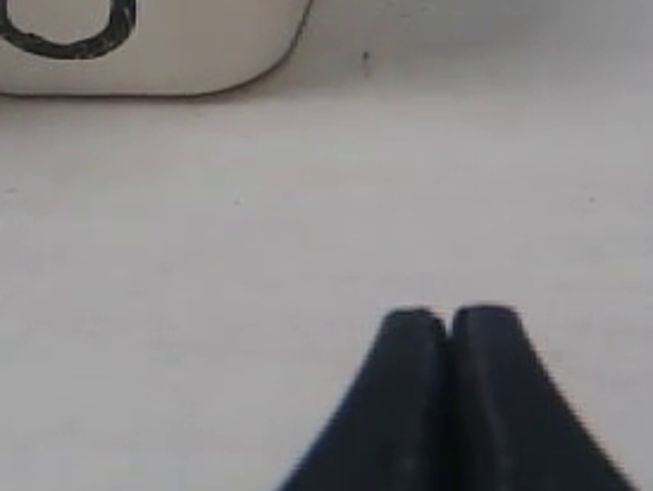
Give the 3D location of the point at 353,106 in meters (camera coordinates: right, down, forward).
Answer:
(0.011, -0.059, 0.499)

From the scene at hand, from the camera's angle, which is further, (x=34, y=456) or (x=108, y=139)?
(x=108, y=139)

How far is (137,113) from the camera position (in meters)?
0.511

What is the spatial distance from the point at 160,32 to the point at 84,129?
54 millimetres

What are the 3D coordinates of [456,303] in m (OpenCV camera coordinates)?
(0.043, 0.020, 0.397)

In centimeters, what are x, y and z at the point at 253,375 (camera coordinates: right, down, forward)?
(-2.2, 4.0, 38.3)

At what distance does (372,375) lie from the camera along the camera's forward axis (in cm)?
10.3

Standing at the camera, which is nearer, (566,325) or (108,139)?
(566,325)

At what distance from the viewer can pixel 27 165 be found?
1.607ft

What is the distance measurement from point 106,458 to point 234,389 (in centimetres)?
4.2

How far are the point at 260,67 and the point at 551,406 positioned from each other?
431 mm

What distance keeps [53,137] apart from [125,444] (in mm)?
179

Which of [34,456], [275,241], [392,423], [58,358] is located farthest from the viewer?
[275,241]

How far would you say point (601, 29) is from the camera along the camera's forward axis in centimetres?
52.8

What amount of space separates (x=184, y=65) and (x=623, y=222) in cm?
19.7

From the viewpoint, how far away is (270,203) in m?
0.451

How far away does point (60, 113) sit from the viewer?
51.8 centimetres

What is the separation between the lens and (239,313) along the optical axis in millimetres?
406

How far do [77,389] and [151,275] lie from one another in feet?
0.177

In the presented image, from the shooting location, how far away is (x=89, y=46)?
0.500 metres

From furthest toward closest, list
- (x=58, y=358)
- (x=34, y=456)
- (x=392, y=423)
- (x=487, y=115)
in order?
(x=487, y=115) → (x=58, y=358) → (x=34, y=456) → (x=392, y=423)

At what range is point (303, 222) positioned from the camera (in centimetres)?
44.0

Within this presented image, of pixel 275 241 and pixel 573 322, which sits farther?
pixel 275 241
